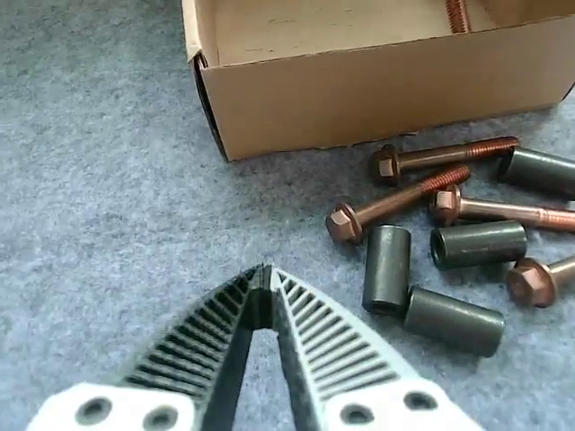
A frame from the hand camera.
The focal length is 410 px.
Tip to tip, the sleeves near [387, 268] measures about 0.035 metres.
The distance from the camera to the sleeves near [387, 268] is 0.155 metres.
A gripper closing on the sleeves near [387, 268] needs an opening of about 0.016 metres.
